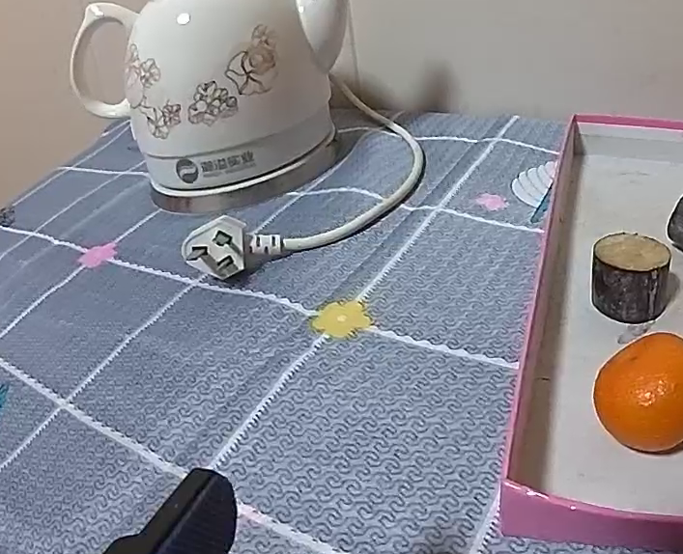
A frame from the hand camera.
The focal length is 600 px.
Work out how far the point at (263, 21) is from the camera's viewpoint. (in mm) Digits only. 363
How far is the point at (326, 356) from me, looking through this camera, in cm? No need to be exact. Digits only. 26
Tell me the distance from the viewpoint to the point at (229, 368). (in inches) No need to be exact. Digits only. 11
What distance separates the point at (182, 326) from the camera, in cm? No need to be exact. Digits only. 30
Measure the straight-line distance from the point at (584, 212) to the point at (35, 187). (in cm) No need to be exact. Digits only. 52
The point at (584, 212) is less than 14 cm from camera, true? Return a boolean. false
